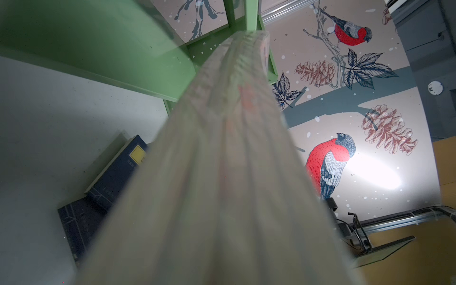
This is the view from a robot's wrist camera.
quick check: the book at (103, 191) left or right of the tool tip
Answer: Left
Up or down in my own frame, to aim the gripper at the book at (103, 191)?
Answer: Down
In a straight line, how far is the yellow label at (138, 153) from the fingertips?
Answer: 27.4 cm
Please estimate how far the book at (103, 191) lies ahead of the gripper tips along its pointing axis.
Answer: 11.4 cm
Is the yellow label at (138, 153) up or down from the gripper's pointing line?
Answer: Down
